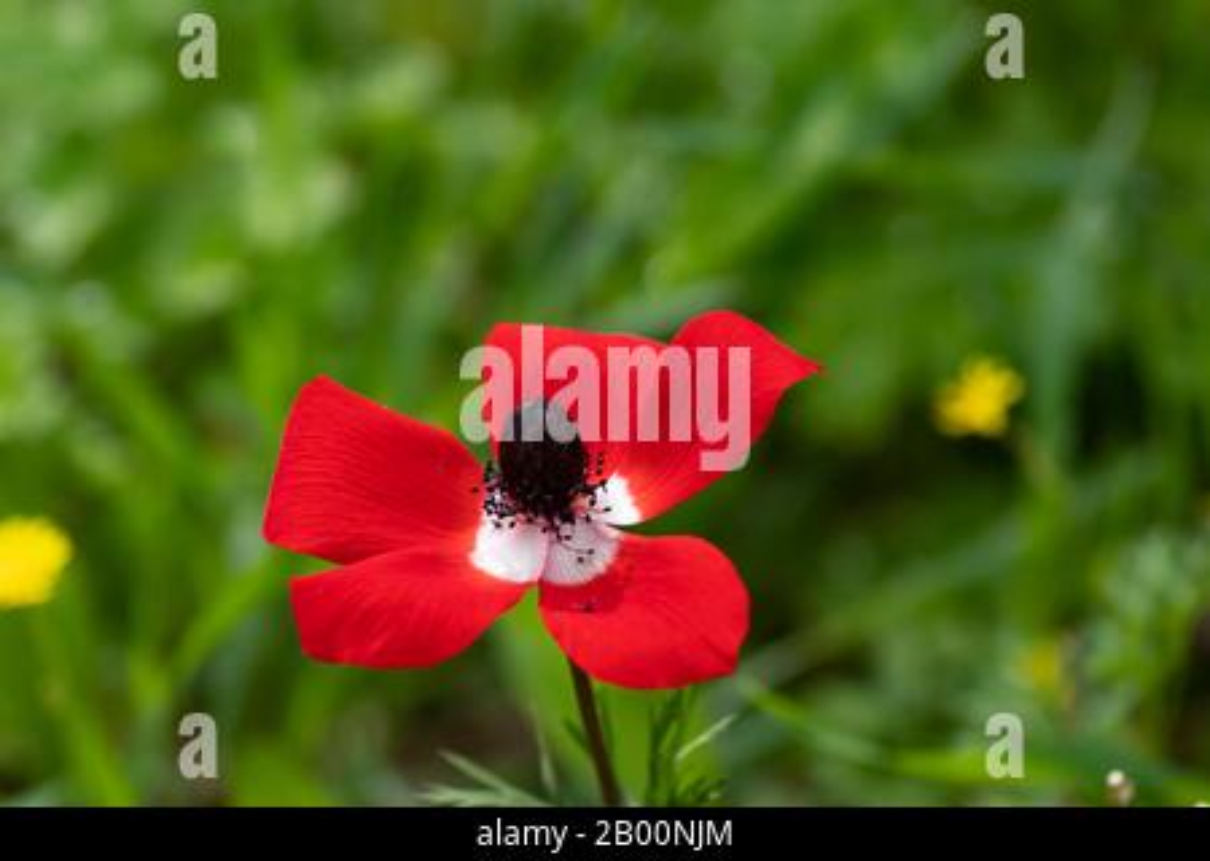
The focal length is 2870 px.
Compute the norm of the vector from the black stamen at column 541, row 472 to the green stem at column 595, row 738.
About 2.9 cm
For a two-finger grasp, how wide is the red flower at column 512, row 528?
About 4.6 cm
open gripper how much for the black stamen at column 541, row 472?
About 1.3 cm
